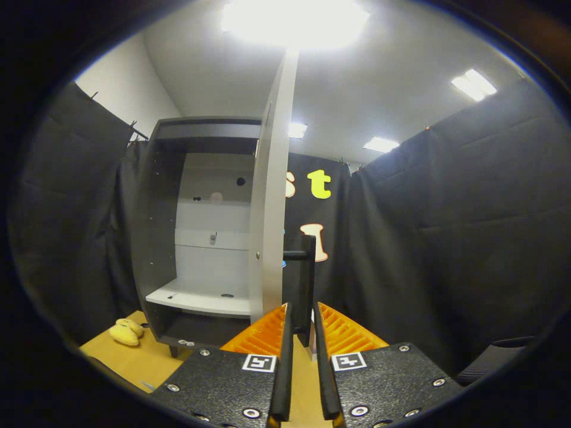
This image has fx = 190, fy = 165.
Tell me how far into the scene pixel [246, 305] sits, measured from the camera. (Unit: millimeters)

502 mm

Can you tell how far pixel [217, 244] is from the camera? (Unit: millimeters)

745 mm

Which is the closer of the two, pixel [185, 135] or pixel [207, 233]?

pixel [185, 135]

